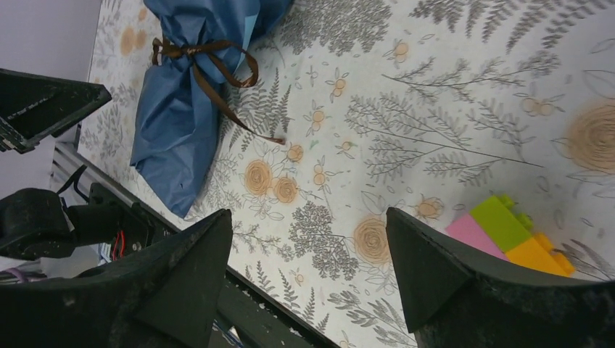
Prompt: The point at [226, 250] or the point at [598, 197], farther from camera?
Response: Farther: the point at [598, 197]

Prompt: What's the z-distance of the point at [215, 181] from the camera, in centimeters?
Response: 38.4 cm or so.

Prompt: Let me know the depth of the point at [544, 190]. [centimeters]
Response: It's 20.7 cm away.

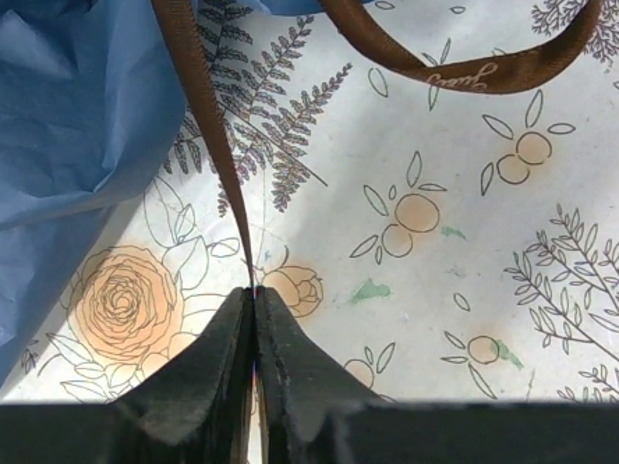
Prompt: What's the z-distance of the point at [577, 230] from the camera, in centimeters?
Response: 17.2 cm or so.

Prompt: Let me know the depth of the point at [149, 209]. [centimeters]
Response: It's 19.5 cm away.

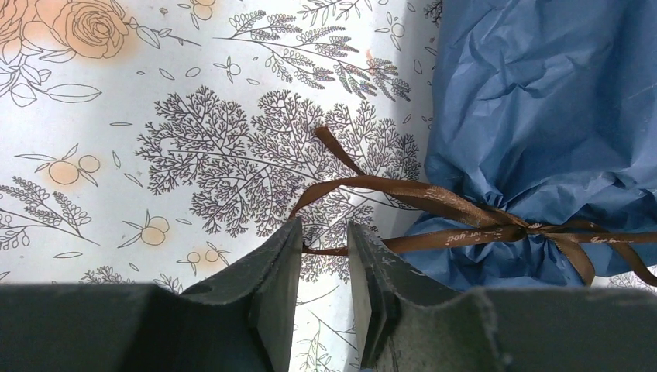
Prompt: What's the z-distance of the point at [266, 321] from the camera, in centimeters?
Response: 7.4 cm or so.

Prompt: Let me know the depth of the point at [84, 243]. [centimeters]
Response: It's 15.6 cm away.

